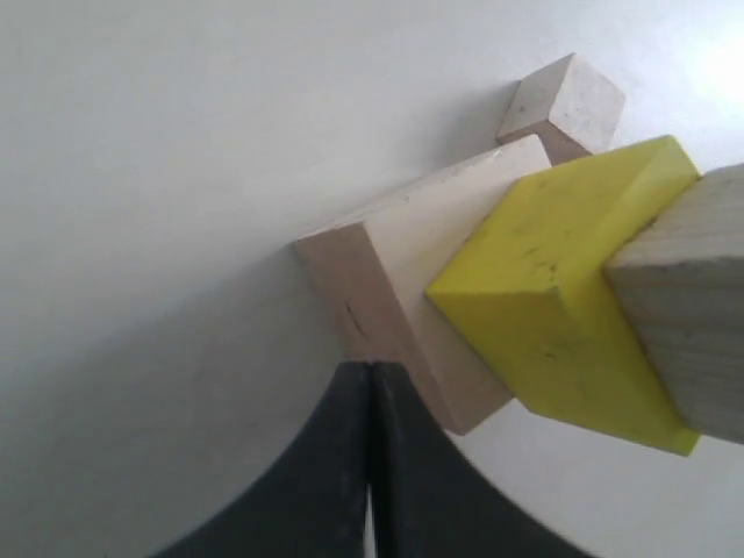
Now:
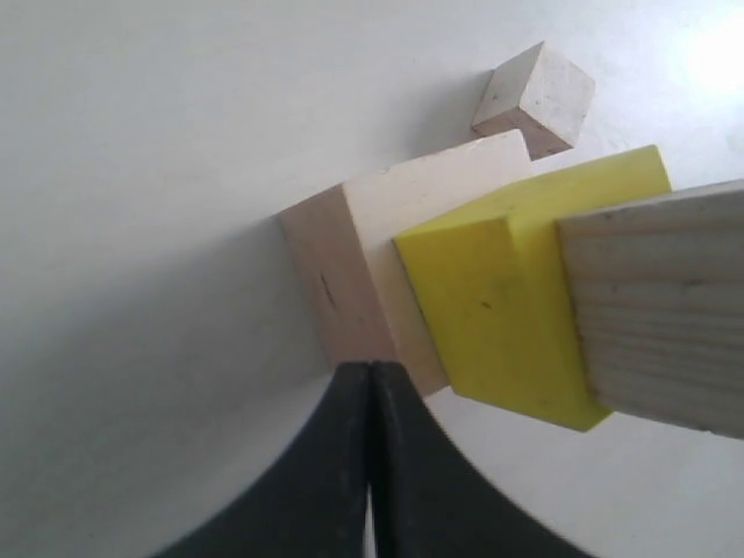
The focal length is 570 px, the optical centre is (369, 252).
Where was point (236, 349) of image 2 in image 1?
[253, 371]
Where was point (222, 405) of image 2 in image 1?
[238, 429]
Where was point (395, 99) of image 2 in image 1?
[419, 111]
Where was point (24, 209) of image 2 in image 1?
[37, 226]
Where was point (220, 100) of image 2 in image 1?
[239, 113]
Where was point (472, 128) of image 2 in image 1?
[497, 140]
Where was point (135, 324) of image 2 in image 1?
[150, 345]
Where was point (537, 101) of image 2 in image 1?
[567, 114]
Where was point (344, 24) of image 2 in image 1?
[367, 35]
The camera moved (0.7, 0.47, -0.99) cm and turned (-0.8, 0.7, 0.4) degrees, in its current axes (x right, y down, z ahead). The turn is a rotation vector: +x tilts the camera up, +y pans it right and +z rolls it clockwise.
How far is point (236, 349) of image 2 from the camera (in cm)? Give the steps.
Same point in image 1: (253, 371)
Lens distortion: small
Without the rotation = (253, 371) rotated by (0.8, -0.7, -0.4) degrees = (247, 364)
Parallax in y = 364 - 349 = 15 px
Pixels from centre = 364 - 252 = 112 px
Depth = (focal length · move down - pixels from centre · move ahead) / parallax = (570 · 0.47 - 112 · (-0.99)) / 15 = (267.9 - (-110.88)) / 15 = 378.78 / 15 = 25.3 cm
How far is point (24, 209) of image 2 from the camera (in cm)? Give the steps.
Same point in image 1: (37, 226)
Lens distortion: small
Without the rotation = (37, 226) rotated by (0.8, -0.7, -0.4) degrees = (27, 220)
Parallax in y = 220 - 209 = 11 px
Pixels from centre = 220 - 252 = -32 px
Depth = (focal length · move down - pixels from centre · move ahead) / parallax = (570 · 0.47 - (-32) · (-0.99)) / 11 = (267.9 - 31.68) / 11 = 236.22 / 11 = 21.5 cm
